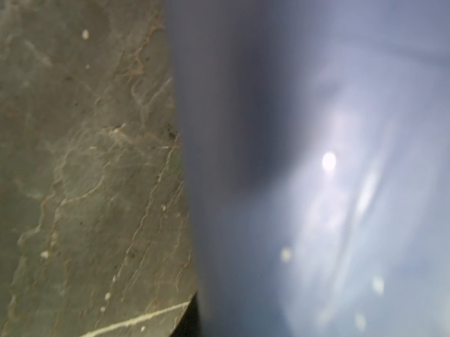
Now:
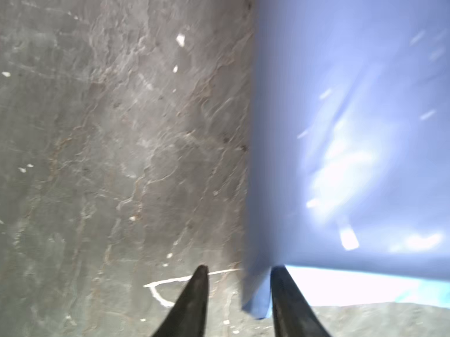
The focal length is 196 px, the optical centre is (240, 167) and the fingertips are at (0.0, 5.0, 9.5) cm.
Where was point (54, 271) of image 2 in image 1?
out of view
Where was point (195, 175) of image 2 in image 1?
[133, 187]
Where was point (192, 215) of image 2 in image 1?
[134, 240]
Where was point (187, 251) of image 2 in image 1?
[132, 287]
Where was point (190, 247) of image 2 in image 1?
[135, 281]
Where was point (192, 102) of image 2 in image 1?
[117, 84]
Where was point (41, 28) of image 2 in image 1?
out of view
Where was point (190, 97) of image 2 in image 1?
[113, 77]
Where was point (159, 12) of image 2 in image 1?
out of view
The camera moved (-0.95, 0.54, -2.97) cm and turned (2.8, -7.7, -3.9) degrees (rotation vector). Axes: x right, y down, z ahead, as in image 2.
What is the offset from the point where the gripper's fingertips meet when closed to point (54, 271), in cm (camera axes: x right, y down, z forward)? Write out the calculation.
Same point in image 1: out of view, so can't triangulate
Estimated depth ≈ 14.0 cm
Right of the camera ≈ -13.3 cm
Down from the camera ≈ 7.0 cm
Offset = (right, down, depth) - fingertips = (-13.3, 7.0, 14.0) - (0.0, 5.0, 9.5) = (-13.3, 2.0, 4.5) cm
Between the fingers? no
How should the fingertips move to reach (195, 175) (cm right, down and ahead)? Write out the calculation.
Same point in image 1: (133, 187)
Lens distortion: small
Corrected for the turn = (133, 187) rotated by (-2.8, 7.7, 3.9) degrees = (163, 189)
Disparity in x = 163 - 195 = -32 px
Pixels from centre = 163 - 240 = -77 px
Depth = (focal length · move right - pixels from centre · move ahead) / disparity = (196 · (-0.95) - (-77) · (-2.97)) / (-32) = (-186.2 - 228.69) / (-32) = -414.89 / (-32) = 13.0 cm
Right of the camera = (x - centre x) · depth / focal length = (195 - 240) · 13.0 / 196 = -3.0 cm
Down from the camera = (y - centre y) · depth / focal length = (175 - 167) · 13.0 / 196 = 0.5 cm
Offset = (right, down, depth) - fingertips = (-3.0, 0.5, 13.0) - (0.0, 5.0, 9.5) = (-3.0, -4.5, 3.5) cm
Between the fingers? no
